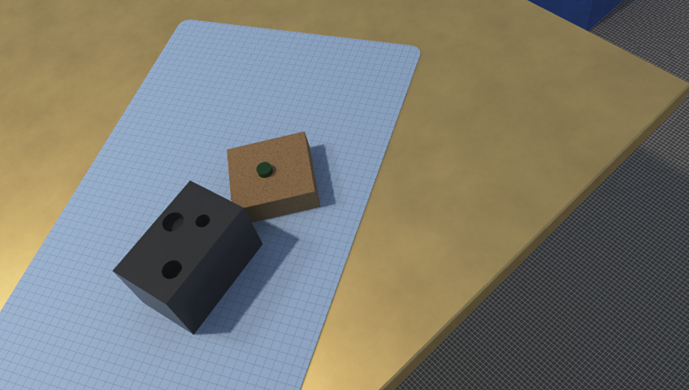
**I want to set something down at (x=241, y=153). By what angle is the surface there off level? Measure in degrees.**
0

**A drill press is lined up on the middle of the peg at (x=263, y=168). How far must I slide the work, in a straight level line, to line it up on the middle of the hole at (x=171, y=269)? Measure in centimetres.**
14.6

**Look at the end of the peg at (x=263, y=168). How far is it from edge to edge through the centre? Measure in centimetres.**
1.6

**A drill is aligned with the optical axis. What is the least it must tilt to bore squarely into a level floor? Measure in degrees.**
35

